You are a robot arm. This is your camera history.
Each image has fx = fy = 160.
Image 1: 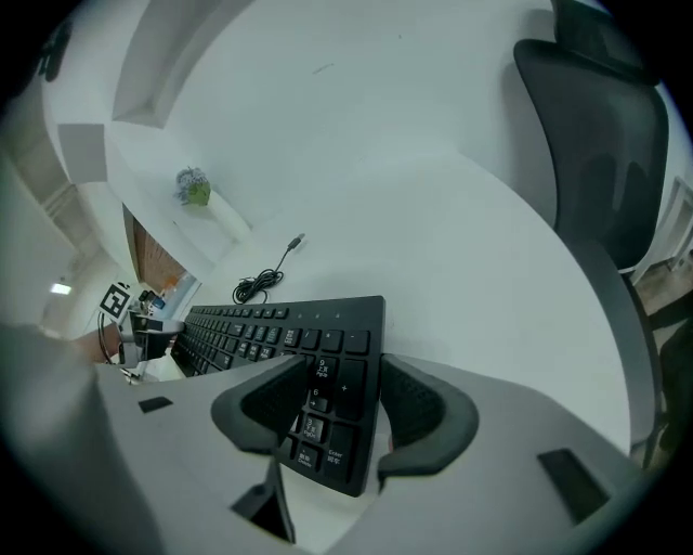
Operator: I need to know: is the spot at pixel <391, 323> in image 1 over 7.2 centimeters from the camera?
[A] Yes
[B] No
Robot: A
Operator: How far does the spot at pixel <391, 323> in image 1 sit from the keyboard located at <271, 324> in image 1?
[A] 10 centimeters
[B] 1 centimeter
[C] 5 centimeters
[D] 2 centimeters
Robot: A
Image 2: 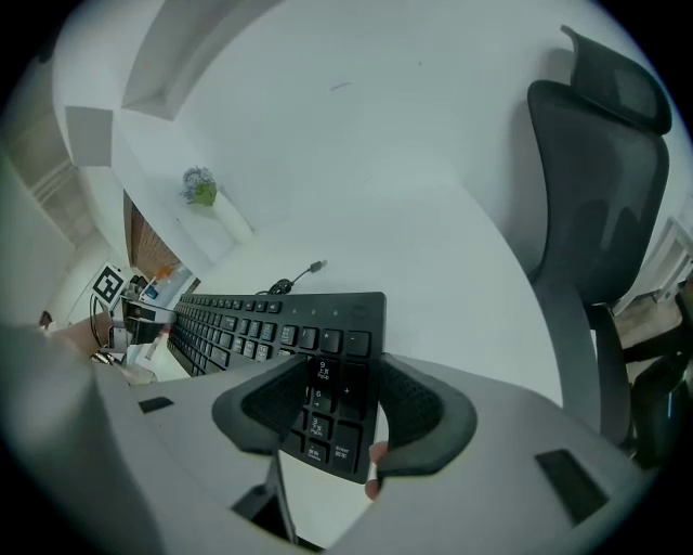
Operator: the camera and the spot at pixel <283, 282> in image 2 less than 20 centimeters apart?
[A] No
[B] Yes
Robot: A
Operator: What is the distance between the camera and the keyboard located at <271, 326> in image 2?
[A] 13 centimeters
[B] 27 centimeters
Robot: A
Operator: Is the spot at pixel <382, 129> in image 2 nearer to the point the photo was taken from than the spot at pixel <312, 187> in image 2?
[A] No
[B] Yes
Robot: B
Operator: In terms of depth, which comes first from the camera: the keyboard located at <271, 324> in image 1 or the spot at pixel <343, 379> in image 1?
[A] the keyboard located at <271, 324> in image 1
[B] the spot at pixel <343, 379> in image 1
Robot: B
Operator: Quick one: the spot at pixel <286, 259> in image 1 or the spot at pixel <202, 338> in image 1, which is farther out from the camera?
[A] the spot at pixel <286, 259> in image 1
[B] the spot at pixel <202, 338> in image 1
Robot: A
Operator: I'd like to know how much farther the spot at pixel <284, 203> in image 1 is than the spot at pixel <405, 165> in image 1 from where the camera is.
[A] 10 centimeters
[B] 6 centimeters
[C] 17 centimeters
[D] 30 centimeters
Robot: C
